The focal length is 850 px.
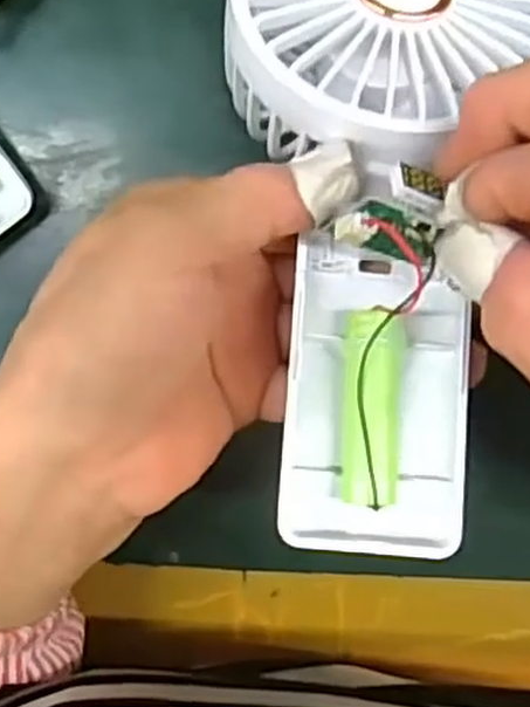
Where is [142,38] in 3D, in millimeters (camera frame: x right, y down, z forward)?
(-40, -103, 276)

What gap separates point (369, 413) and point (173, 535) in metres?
0.121

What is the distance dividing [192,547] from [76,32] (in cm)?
18.2

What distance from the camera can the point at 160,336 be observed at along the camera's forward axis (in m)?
0.186

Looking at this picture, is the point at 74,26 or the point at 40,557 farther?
the point at 74,26

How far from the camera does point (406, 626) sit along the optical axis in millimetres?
303

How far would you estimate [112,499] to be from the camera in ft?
0.656

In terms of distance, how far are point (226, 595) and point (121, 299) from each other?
0.159 metres

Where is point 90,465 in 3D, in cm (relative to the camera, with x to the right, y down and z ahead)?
(-4.0, 2.6, 19.2)

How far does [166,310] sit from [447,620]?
183 mm

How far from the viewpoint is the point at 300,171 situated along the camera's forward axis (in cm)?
19.8

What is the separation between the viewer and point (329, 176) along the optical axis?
0.649 feet

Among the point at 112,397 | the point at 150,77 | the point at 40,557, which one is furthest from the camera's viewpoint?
the point at 150,77

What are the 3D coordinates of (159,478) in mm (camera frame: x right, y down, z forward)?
(-25, 30, 203)

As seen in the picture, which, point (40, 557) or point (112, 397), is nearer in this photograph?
point (112, 397)

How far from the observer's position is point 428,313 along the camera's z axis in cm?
22.2

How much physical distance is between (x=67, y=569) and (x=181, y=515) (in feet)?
0.307

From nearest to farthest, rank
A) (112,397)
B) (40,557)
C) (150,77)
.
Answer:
(112,397), (40,557), (150,77)

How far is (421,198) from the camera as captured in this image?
0.196 metres

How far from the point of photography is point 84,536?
205mm

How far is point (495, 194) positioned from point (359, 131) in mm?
43

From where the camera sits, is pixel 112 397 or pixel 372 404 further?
pixel 372 404

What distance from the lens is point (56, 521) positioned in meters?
0.198
